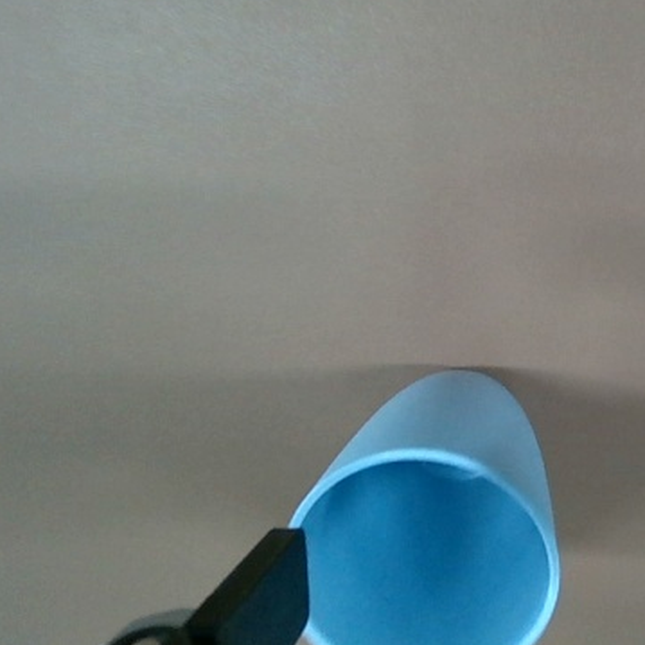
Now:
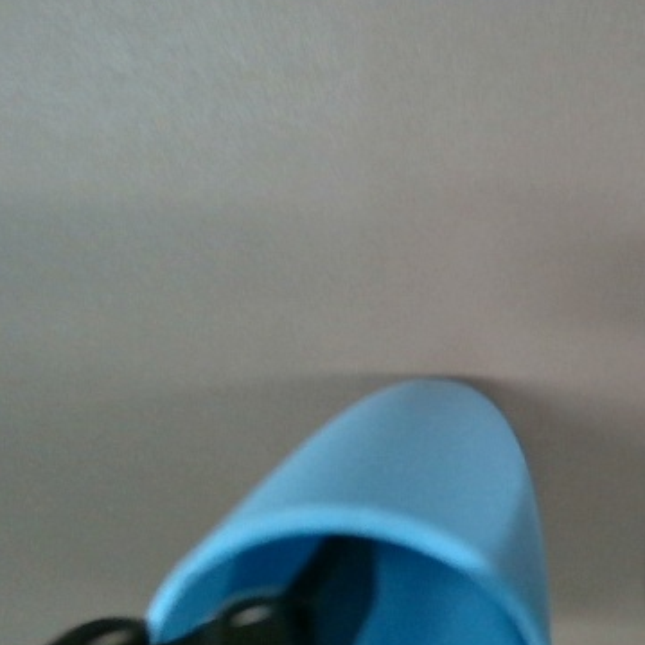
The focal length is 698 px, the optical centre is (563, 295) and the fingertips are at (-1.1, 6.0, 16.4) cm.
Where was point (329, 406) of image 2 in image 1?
[370, 397]
